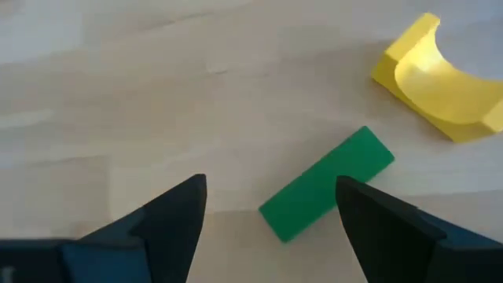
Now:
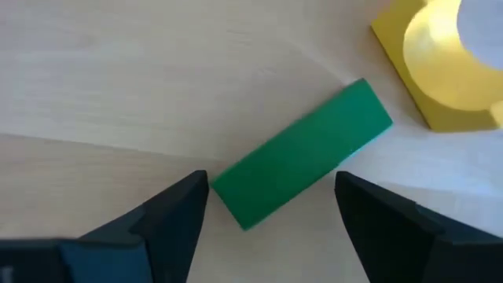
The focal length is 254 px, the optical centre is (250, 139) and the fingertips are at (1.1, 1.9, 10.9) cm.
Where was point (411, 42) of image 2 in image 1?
[404, 79]
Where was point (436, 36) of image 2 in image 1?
[426, 68]
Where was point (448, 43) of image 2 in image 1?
[438, 70]
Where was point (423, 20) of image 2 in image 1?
[408, 62]
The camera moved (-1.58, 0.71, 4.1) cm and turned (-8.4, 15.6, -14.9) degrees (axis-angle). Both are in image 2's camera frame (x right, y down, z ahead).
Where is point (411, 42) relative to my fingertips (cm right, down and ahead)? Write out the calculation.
In image 1: (404, 79)
Lens distortion: small
Without the rotation = (404, 79) rotated by (8.4, -15.6, 14.9) degrees = (338, 78)
Disparity in x = 338 - 411 = -73 px
Pixels from centre = 338 - 250 = 88 px
Depth = (focal length · move right - pixels from centre · move ahead) / disparity = (254 · (-1.58) - 88 · 4.1) / (-73) = (-401.32 - 360.8) / (-73) = -762.12 / (-73) = 10.4 cm
Right of the camera = (x - centre x) · depth / focal length = (411 - 250) · 10.4 / 254 = 6.6 cm
Down from the camera = (y - centre y) · depth / focal length = (42 - 139) · 10.4 / 254 = -4.0 cm
From the fingertips = (right, down, depth) - fingertips = (6.6, -4.0, 10.4) - (1.1, 1.9, 10.9) = (5.5, -5.9, -0.5) cm
If I closed now, would that point be between the fingertips? no
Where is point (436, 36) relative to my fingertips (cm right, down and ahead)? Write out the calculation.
In image 1: (426, 68)
Lens distortion: small
Without the rotation = (426, 68) rotated by (8.4, -15.6, 14.9) degrees = (358, 75)
Disparity in x = 358 - 436 = -78 px
Pixels from centre = 358 - 250 = 108 px
Depth = (focal length · move right - pixels from centre · move ahead) / disparity = (254 · (-1.58) - 108 · 4.1) / (-78) = (-401.32 - 442.8) / (-78) = -844.12 / (-78) = 10.8 cm
Right of the camera = (x - centre x) · depth / focal length = (436 - 250) · 10.8 / 254 = 7.9 cm
Down from the camera = (y - centre y) · depth / focal length = (36 - 139) · 10.8 / 254 = -4.4 cm
From the fingertips = (right, down, depth) - fingertips = (7.9, -4.4, 10.8) - (1.1, 1.9, 10.9) = (6.8, -6.3, -0.1) cm
If I closed now, would that point be between the fingertips? no
